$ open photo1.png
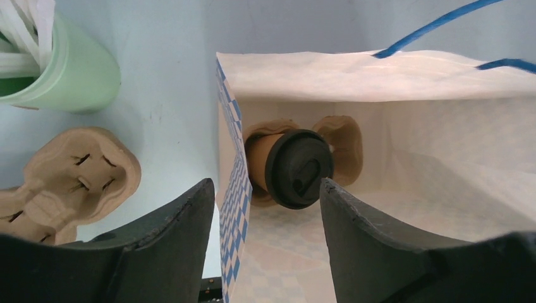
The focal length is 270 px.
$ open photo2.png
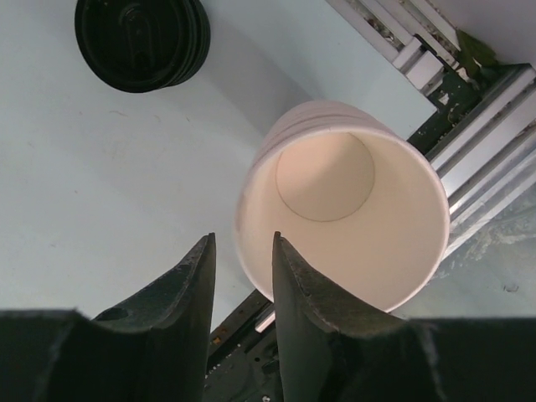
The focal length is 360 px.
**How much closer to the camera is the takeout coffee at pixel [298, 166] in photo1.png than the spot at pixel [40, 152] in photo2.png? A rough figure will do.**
9 cm

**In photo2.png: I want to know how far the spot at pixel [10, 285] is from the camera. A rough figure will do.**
about 42 cm

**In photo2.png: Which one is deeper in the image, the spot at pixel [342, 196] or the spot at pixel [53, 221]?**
the spot at pixel [53, 221]

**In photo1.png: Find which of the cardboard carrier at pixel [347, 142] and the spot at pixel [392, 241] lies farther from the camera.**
the cardboard carrier at pixel [347, 142]

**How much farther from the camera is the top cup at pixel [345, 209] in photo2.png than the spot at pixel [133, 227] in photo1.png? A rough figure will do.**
15 cm

